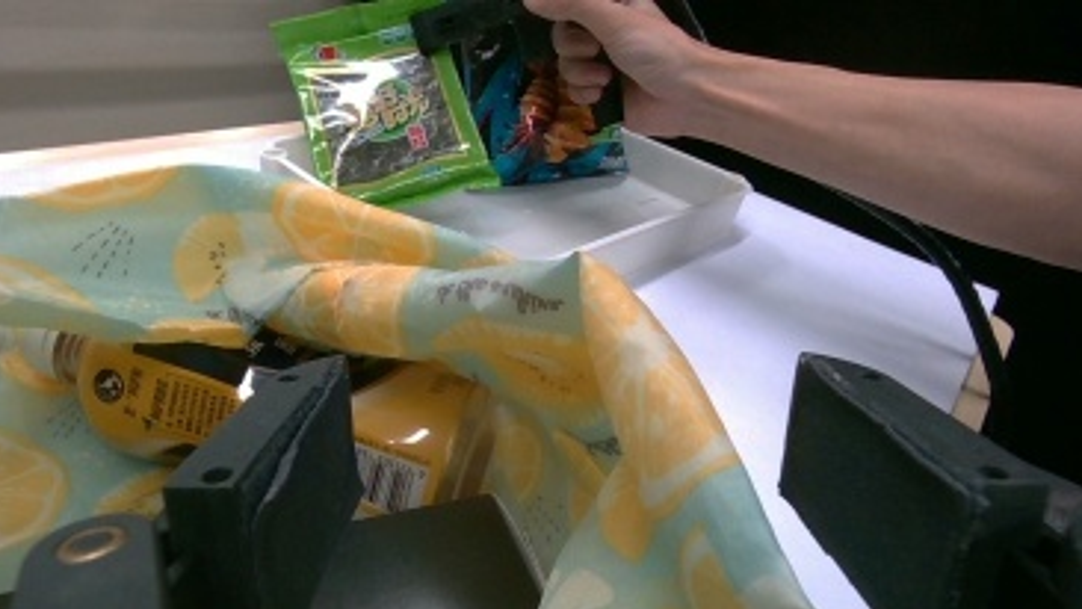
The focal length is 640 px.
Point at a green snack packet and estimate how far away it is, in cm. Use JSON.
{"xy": [385, 107], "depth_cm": 41.0}
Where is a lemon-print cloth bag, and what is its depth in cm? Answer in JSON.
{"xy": [196, 252], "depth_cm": 19.1}
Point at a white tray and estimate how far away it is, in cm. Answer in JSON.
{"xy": [524, 214], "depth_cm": 46.9}
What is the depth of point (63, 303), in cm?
15.8
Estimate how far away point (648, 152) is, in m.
0.556
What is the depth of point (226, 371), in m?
0.196
